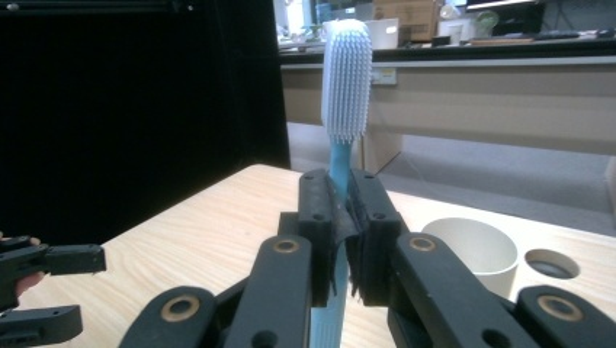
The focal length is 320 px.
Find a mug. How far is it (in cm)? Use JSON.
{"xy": [471, 251], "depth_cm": 28.2}
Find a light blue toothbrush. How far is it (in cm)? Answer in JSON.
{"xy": [346, 80], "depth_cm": 8.3}
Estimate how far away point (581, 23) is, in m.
1.566
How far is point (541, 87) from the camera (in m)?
1.264
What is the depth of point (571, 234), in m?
0.390
